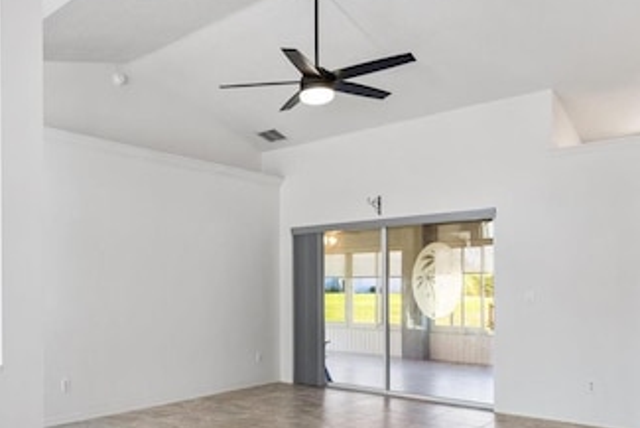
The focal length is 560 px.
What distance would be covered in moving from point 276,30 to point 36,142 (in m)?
3.88

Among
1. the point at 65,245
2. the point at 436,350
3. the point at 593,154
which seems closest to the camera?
the point at 65,245

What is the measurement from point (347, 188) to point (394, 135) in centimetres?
89

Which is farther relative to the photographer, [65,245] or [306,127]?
[306,127]

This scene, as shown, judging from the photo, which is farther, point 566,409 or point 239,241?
point 239,241

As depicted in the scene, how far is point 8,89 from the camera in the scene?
95.5 inches

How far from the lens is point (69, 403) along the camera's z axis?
5261 mm

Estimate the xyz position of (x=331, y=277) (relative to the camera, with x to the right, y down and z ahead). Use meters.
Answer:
(0.12, 0.93, 8.18)

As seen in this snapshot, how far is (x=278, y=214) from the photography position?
8.49 metres

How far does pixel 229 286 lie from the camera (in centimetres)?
750

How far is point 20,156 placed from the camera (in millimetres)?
2431

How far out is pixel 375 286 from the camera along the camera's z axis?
7690 millimetres

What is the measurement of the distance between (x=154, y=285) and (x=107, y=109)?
214 centimetres

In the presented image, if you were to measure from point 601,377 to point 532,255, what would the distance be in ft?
4.57

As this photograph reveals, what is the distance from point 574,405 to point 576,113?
3196 mm

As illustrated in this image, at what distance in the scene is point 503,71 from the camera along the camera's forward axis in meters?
6.51

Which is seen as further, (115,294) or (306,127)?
(306,127)

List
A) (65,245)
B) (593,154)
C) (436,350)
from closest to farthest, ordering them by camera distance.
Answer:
(65,245), (593,154), (436,350)

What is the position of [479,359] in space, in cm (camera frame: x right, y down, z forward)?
(194, 189, 747)

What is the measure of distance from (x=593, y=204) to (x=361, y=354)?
3.29m

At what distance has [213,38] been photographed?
6.24m

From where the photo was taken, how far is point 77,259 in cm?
557

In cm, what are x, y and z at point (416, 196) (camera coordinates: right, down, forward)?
(109, -17, 734)
